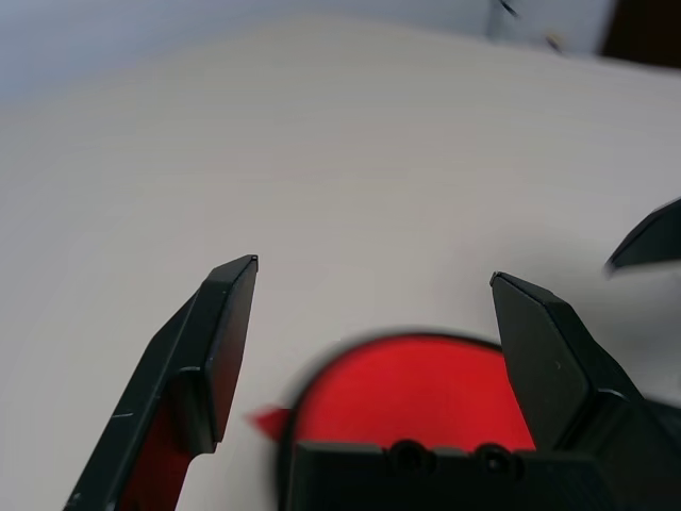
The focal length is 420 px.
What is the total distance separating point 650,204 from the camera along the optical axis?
1.230 ft

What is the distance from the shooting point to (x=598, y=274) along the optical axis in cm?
32.7
